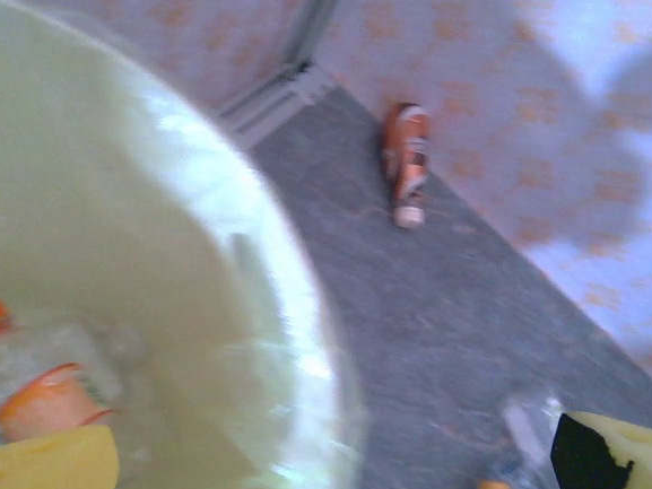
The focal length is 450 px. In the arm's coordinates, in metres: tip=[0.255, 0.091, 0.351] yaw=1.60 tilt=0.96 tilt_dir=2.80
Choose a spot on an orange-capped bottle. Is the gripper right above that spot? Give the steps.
Orange-capped bottle: at (44, 401)
Going straight down, the gripper lands at: (151, 458)
Error right in the image ≈ -0.075 m
Error up in the image ≈ 0.027 m
Image right, in the arm's axes = (cos(yaw), sin(yaw)) = (cos(1.60), sin(1.60)) = (-0.029, 1.000)
Image up, in the arm's axes = (-sin(yaw), cos(yaw)) = (-1.000, -0.029)
Move = error right * image right + error up * image up = -0.075 * (-0.029, 1.000) + 0.027 * (-1.000, -0.029) = (-0.025, -0.076) m
Goal = tip + move = (0.255, 0.091) + (-0.025, -0.076) = (0.230, 0.015) m
Length of the move = sqrt((-0.025)^2 + (-0.076)^2) = 0.080 m
Lined up (within 0.02 m)? 0.080 >= 0.02, so no
